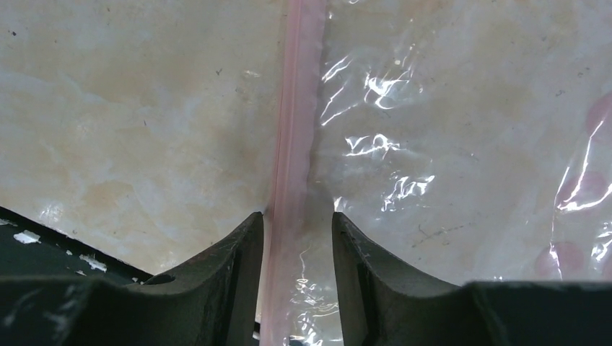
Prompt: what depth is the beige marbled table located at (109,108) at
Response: 13.7 centimetres

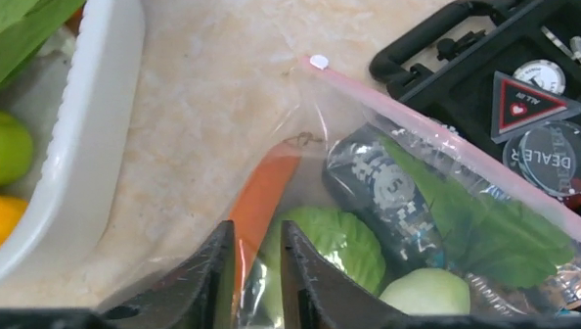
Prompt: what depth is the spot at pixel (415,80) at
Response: 36.0 centimetres

